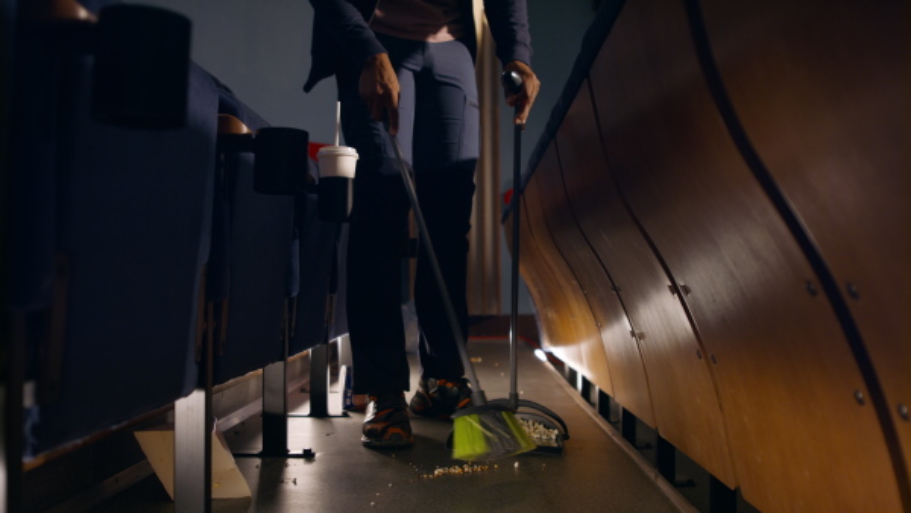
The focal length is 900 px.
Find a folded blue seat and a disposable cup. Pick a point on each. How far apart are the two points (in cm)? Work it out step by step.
Folded blue seat: at (113, 258), depth ~ 136.6 cm
Disposable cup: at (336, 181), depth ~ 211.2 cm
Offset in the image plane ~ 29.9 cm
Depth offset = 211.2 - 136.6 = 74.6 cm
Total distance = sqrt(offset in the image plane**2 + depth offset**2) = sqrt(29.9**2 + 74.6**2) = 80.4 cm
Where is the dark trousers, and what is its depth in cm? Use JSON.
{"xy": [389, 208], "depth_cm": 241.9}
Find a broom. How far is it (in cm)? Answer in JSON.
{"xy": [480, 416], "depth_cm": 201.1}
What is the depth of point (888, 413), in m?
1.16
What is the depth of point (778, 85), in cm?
118.0
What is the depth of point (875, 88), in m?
1.07
